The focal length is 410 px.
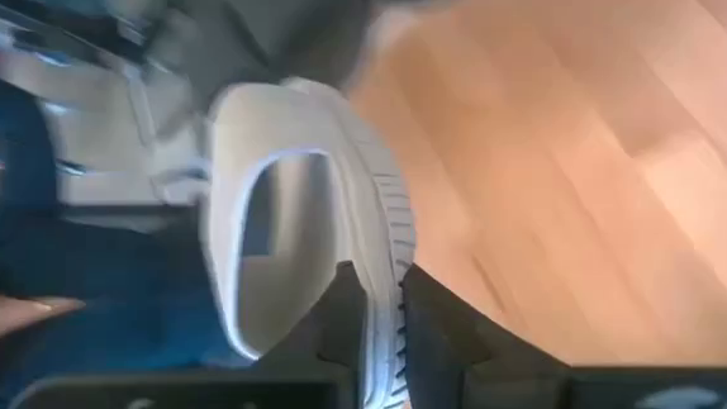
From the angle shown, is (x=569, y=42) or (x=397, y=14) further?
(x=397, y=14)

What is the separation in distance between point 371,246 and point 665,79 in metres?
0.34

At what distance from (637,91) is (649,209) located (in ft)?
0.31

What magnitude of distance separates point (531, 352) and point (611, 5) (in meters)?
0.39

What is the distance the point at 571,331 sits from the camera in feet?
1.14

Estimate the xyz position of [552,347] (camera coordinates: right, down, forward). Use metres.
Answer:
(0.162, 0.122, 0.356)

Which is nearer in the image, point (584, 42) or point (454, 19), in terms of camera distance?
point (584, 42)

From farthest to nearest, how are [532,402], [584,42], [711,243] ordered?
[584,42] → [711,243] → [532,402]

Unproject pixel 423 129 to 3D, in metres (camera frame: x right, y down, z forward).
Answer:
(0.065, -0.082, 0.458)

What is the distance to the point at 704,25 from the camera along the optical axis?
1.039 feet

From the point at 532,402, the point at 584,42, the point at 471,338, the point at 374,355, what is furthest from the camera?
the point at 584,42

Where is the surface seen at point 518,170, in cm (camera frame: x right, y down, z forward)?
(14.5, -3.2, 39.3)

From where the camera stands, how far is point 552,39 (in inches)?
15.01

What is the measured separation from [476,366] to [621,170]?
0.35m

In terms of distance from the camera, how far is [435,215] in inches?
17.45

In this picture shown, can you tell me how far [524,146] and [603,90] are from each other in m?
0.07

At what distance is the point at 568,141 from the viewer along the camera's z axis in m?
0.37

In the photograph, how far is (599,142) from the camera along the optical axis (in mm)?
354

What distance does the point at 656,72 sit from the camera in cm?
33.3

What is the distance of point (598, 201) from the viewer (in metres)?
0.35

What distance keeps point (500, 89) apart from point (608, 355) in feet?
0.82

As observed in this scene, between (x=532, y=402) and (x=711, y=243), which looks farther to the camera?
(x=711, y=243)

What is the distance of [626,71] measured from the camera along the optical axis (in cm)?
34.5
